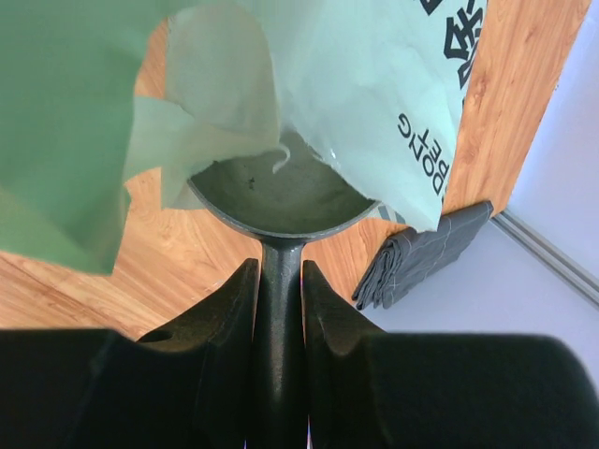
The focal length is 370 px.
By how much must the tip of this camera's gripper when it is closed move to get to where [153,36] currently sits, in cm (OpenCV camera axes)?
(-8.2, -13.4, 7.4)

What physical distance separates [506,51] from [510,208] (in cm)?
43.3

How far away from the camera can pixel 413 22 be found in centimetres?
10.9

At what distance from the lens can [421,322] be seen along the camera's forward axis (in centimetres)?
69.2

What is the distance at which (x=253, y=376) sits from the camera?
105mm

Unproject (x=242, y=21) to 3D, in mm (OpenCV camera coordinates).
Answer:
(-14, -53, 95)

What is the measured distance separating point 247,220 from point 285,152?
0.04 metres

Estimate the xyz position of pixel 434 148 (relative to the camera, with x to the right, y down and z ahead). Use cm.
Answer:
(4.7, -2.5, 12.3)

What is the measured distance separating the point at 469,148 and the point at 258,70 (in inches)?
18.80

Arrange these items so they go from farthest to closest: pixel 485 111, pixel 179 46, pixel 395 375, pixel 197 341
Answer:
pixel 485 111 → pixel 179 46 → pixel 197 341 → pixel 395 375

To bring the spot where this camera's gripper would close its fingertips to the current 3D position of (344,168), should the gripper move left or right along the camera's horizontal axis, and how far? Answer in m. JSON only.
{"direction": "right", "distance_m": 0.020}

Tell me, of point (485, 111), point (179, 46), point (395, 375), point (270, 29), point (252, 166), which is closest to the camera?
point (395, 375)

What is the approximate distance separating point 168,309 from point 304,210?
0.33 m

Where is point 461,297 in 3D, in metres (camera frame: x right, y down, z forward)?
(0.322, 0.148, 0.706)

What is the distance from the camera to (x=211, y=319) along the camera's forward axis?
85 millimetres

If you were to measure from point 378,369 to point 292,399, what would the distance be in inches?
2.83

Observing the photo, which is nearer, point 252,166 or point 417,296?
point 252,166

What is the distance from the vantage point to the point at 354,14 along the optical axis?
9.5 centimetres

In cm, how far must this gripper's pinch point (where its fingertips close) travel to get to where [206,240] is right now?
23.7

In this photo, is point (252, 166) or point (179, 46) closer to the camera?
point (179, 46)

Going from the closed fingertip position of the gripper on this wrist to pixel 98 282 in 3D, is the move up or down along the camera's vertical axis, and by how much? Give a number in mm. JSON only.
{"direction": "down", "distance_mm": 36}

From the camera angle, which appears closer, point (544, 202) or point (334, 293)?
point (334, 293)

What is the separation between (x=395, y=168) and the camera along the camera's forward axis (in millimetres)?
111

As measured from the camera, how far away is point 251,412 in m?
0.10

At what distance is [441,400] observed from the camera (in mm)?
31

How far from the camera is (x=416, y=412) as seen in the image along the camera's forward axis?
0.03m

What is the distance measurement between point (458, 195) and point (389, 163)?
525 millimetres
